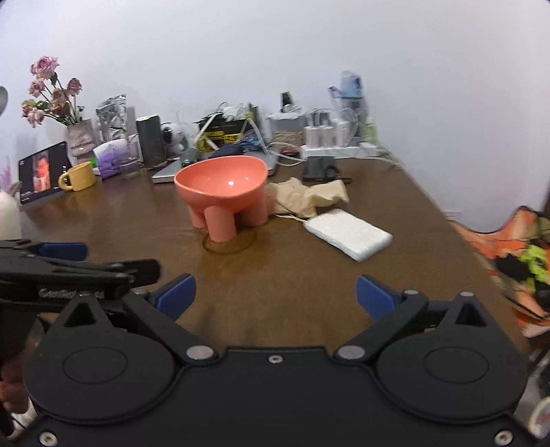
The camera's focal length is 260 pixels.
(1) Which one is more in the foreground, the point at <407, 78> or the point at <352, 317>? Tell me briefly.
Solution: Closer: the point at <352, 317>
(2) Where along the depth axis is the point at <346, 203>, counting from the camera? A rough figure will do. Tell me briefly.
Solution: Around 41 centimeters.
(3) From this vantage point, how far off is the point at <420, 220>? A rough figure will do. Tell me briefly.
Solution: About 34 centimeters.
(4) Need to know the nearer one: the point at <90, 53> or the point at <251, 211>. Tell me briefly.
Solution: The point at <251, 211>, by the look of it.
(5) How much distance separates the camera from the point at <365, 84>? A rough figure will do. Answer in a sentence.
Solution: It's roughly 72 centimeters from the lens.
(6) Estimate the true distance between the point at <346, 203> and the point at <420, 220>. A rough figure will do. Answer in a sentence.
Solution: It comes to 12 centimeters.
